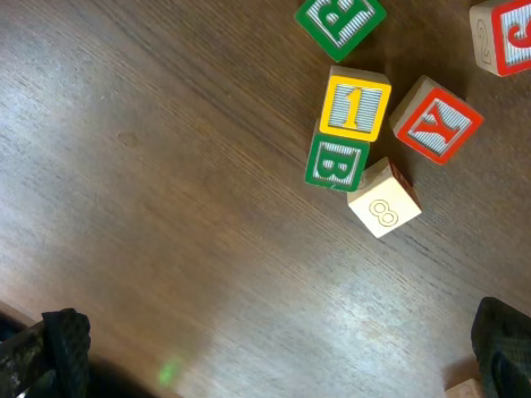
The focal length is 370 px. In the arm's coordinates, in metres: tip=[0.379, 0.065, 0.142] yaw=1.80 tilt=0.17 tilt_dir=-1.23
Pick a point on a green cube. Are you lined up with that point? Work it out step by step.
Green cube: pixel (338, 153)
Going straight down, the gripper lands at: (305, 159)
Offset right in the image ≈ 0.017 m
Offset up in the image ≈ 0.004 m
Image right, in the arm's axes = (cos(yaw), sin(yaw)) = (cos(1.80), sin(1.80)) = (-0.227, 0.974)
Image up, in the arm's axes = (-sin(yaw), cos(yaw)) = (-0.974, -0.227)
Move = offset right * image right + offset up * image up = 0.017 * (-0.227, 0.974) + 0.004 * (-0.974, -0.227) = (-0.008, 0.016) m
New position = tip + move = (0.379, 0.065) + (-0.008, 0.016) = (0.371, 0.081) m
Distance to move = sqrt((-0.008)^2 + 0.016^2) = 0.018 m
Lined up (within 0.02 m)? 0.018 < 0.02, so yes
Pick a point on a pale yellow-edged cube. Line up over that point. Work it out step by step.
Pale yellow-edged cube: pixel (384, 203)
Going straight down, the gripper lands at: (305, 159)
Offset right in the image ≈ 0.045 m
Offset up in the image ≈ -0.023 m
Image right, in the arm's axes = (cos(yaw), sin(yaw)) = (cos(1.80), sin(1.80)) = (-0.227, 0.974)
Image up, in the arm's axes = (-sin(yaw), cos(yaw)) = (-0.974, -0.227)
Move = offset right * image right + offset up * image up = 0.045 * (-0.227, 0.974) + (-0.023) * (-0.974, -0.227) = (0.012, 0.049) m
New position = tip + move = (0.379, 0.065) + (0.012, 0.049) = (0.391, 0.114) m
Distance to move = sqrt(0.012^2 + 0.049^2) = 0.050 m
Already lined up (within 0.02 m)? 0.050 >= 0.02, so no
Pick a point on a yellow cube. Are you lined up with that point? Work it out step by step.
Yellow cube: pixel (357, 89)
Going straight down, the gripper lands at: (305, 159)
Offset right in the image ≈ 0.023 m
Offset up in the image ≈ 0.039 m
Image right, in the arm's axes = (cos(yaw), sin(yaw)) = (cos(1.80), sin(1.80)) = (-0.227, 0.974)
Image up, in the arm's axes = (-sin(yaw), cos(yaw)) = (-0.974, -0.227)
Move = offset right * image right + offset up * image up = 0.023 * (-0.227, 0.974) + 0.039 * (-0.974, -0.227) = (-0.043, 0.014) m
New position = tip + move = (0.379, 0.065) + (-0.043, 0.014) = (0.336, 0.079) m
Distance to move = sqrt((-0.043)^2 + 0.014^2) = 0.045 m
Lined up (within 0.02 m)? 0.045 >= 0.02, so no
